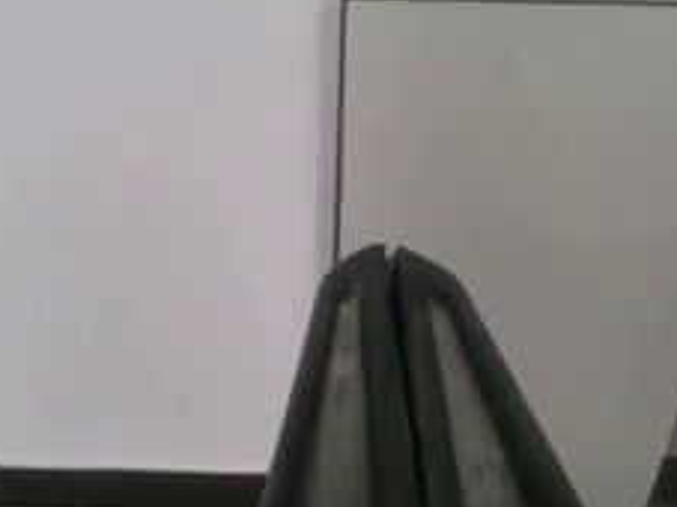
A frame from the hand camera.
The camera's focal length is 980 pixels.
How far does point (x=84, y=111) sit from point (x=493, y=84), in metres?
roughly 0.426 metres
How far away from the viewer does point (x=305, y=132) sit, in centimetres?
roughly 81.6 centimetres
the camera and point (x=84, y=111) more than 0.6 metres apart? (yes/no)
yes
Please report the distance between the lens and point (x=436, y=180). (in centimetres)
roughly 53.1 centimetres
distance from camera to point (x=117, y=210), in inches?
roughly 34.2 inches
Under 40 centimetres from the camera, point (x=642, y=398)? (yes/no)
no
